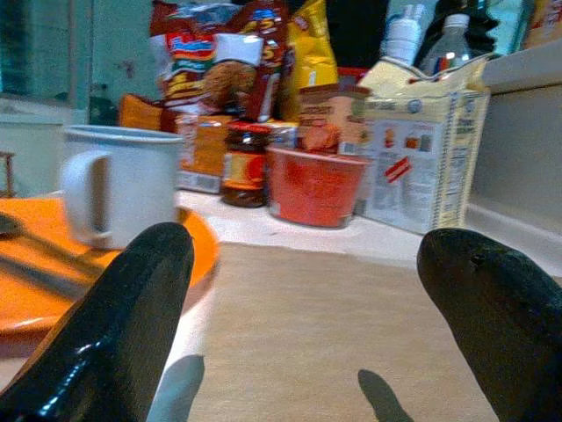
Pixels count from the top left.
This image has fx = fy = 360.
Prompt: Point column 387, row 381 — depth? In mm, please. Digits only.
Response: 155

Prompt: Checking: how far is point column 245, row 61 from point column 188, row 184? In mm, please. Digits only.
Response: 184

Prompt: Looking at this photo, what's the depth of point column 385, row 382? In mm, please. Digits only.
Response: 154

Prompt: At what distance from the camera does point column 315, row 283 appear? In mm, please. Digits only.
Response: 244

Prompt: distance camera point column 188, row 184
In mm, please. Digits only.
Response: 503

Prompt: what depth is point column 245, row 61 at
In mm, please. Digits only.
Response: 461

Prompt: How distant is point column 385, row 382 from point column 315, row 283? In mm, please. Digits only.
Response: 95

